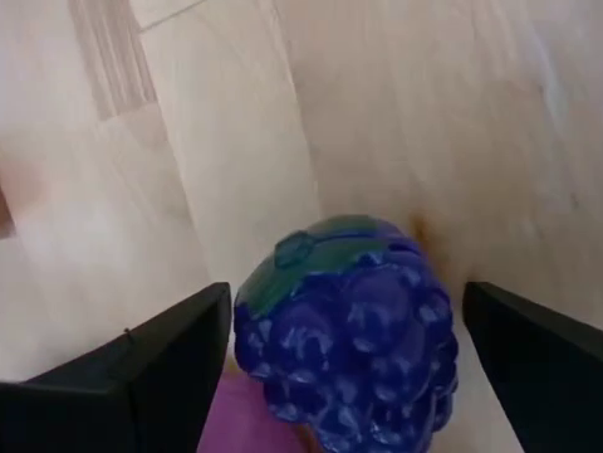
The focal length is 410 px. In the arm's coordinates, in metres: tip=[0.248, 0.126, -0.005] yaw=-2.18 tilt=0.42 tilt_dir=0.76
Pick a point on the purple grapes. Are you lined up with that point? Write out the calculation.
Purple grapes: at (346, 330)
Where the gripper would land: (348, 298)
Error right in the picture ~ 0.009 m
Error up in the picture ~ 0.008 m (measured parallel to the ground, though from here the point appears below the landing spot)
Picture right, in the arm's axes = (cos(yaw), sin(yaw)) = (cos(-2.18), sin(-2.18)) = (-0.572, -0.820)
Picture up, in the arm's axes = (-sin(yaw), cos(yaw)) = (0.820, -0.572)
Move = error right * picture right + error up * picture up = 0.009 * (-0.572, -0.820) + 0.008 * (0.820, -0.572) = (0.001, -0.012) m
Goal = tip + move = (0.248, 0.126) + (0.001, -0.012) = (0.249, 0.114) m
Length of the move = sqrt(0.001**2 + (-0.012)**2) = 0.012 m
Lined up (within 0.02 m)? 0.012 < 0.02, so yes
